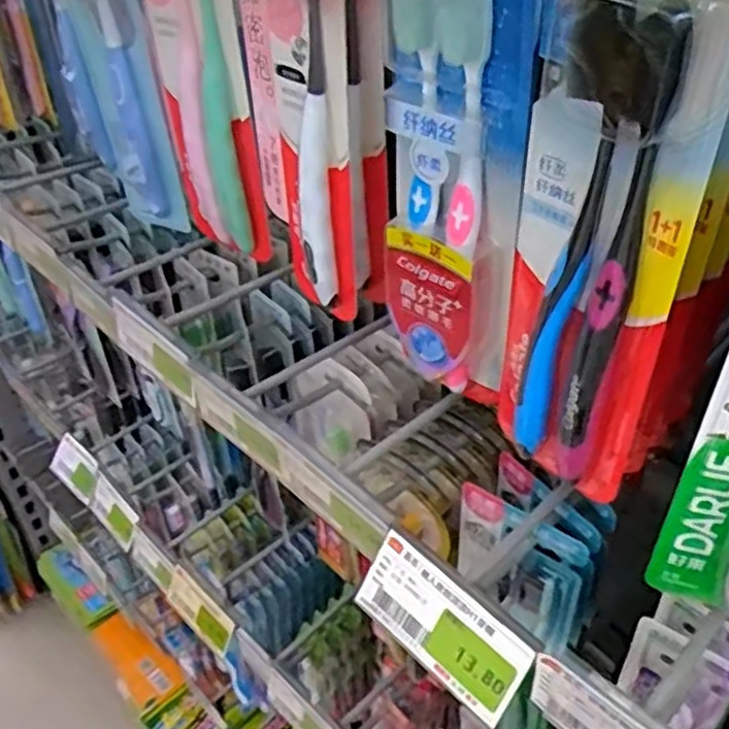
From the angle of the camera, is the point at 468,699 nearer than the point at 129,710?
Yes

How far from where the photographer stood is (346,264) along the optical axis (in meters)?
0.384

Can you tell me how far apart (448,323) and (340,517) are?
0.117 meters

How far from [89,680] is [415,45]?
4.547 feet

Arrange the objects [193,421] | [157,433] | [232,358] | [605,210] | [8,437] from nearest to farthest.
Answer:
[605,210] → [232,358] → [193,421] → [157,433] → [8,437]

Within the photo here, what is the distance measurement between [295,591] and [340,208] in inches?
18.80

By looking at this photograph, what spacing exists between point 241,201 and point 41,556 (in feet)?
3.959

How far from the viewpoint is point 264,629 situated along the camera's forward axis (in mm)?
719

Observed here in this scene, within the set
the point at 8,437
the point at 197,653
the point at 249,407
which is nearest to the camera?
the point at 249,407

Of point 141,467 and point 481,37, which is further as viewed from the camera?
point 141,467

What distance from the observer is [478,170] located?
0.907 ft

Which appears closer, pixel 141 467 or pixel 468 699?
pixel 468 699

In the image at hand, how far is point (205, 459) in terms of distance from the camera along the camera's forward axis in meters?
0.654

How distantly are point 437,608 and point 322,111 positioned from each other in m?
0.225

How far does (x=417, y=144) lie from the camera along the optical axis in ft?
0.892

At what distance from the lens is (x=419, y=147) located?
27.2 cm

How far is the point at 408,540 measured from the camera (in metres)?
0.334

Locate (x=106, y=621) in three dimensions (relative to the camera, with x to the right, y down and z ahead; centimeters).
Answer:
(-45.2, 45.0, 135.0)

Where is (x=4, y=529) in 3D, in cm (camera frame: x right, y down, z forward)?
(-65.9, 30.1, 140.8)

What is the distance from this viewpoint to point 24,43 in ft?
1.958

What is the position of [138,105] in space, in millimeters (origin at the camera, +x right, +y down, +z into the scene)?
(-134, -153, 436)

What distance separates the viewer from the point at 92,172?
65.3 centimetres

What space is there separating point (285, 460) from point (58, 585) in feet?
4.028
